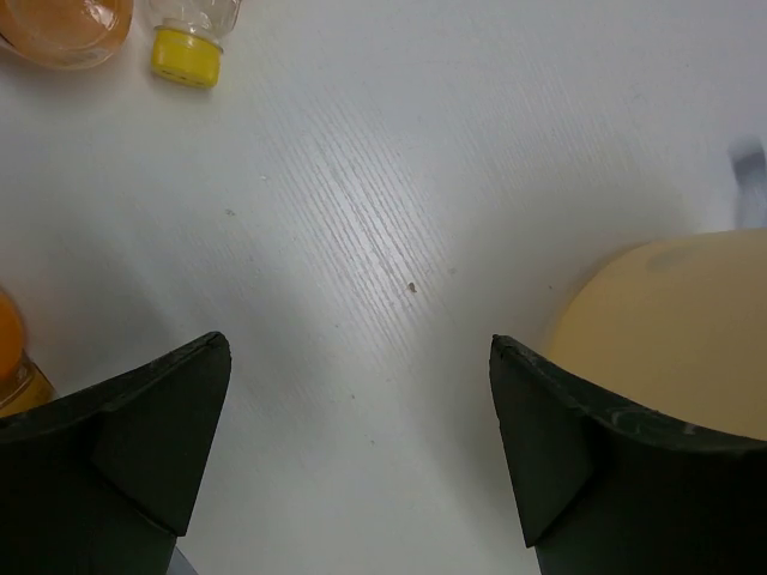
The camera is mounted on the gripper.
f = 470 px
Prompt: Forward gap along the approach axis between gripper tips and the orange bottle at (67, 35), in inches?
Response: Around 5.2 inches.

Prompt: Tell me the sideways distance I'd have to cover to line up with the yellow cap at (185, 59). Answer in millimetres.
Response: Left by 90 millimetres.

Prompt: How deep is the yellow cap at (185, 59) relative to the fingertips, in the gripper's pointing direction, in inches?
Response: Around 6.1 inches.

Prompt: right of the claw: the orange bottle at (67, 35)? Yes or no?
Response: No.

